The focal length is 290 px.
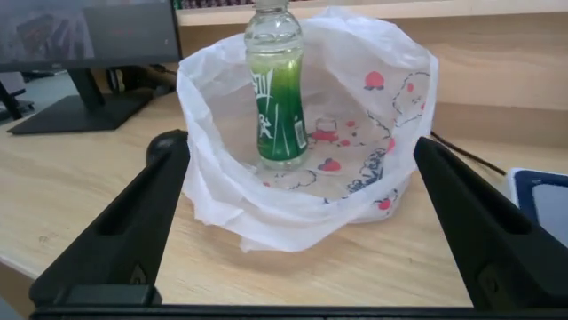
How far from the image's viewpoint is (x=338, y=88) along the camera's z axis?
43.0cm

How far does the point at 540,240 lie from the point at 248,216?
0.23 m

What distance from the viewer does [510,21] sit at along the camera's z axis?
41.6 cm

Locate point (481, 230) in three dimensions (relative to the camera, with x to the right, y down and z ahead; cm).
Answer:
(5.6, 2.0, 8.1)

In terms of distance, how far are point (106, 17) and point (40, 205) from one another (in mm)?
332

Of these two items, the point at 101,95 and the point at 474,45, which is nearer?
the point at 474,45

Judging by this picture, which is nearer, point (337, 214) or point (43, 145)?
point (337, 214)

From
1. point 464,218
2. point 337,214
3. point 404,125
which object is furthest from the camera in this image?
point 404,125

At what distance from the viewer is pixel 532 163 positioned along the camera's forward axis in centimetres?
35.4

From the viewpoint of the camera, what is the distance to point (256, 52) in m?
0.31

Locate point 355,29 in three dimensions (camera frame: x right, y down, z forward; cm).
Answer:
(8.8, -15.5, 34.5)

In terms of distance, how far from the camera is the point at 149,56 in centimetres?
51.9

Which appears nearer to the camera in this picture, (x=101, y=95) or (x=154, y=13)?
(x=154, y=13)

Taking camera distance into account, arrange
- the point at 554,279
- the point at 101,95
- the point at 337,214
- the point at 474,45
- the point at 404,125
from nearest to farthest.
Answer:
the point at 554,279 → the point at 337,214 → the point at 404,125 → the point at 474,45 → the point at 101,95

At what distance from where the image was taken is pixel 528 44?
1.392ft

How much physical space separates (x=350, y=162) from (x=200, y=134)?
0.642ft

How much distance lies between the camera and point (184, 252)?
285mm

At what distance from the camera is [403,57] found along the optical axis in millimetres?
332

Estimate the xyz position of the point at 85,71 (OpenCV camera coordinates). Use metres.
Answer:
(-0.385, -0.173, 0.564)

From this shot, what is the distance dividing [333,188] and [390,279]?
0.411 ft

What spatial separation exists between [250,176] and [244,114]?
12.2 cm

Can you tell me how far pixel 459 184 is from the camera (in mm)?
93

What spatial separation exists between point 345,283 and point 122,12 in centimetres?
54.9
